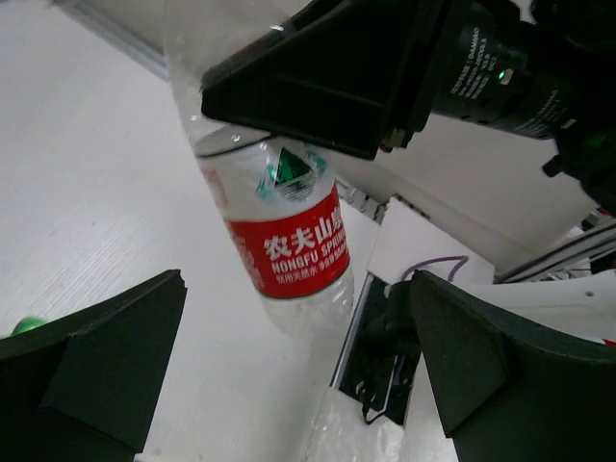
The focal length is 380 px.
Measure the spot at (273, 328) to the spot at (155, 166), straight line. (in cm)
29.0
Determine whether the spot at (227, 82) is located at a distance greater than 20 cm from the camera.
no
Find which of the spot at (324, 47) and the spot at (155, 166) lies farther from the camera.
spot at (155, 166)
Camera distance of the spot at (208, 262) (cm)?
51.5
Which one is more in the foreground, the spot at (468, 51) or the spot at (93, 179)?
spot at (468, 51)
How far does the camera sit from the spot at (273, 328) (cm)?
51.5
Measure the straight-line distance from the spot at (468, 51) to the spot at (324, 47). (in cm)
6.8
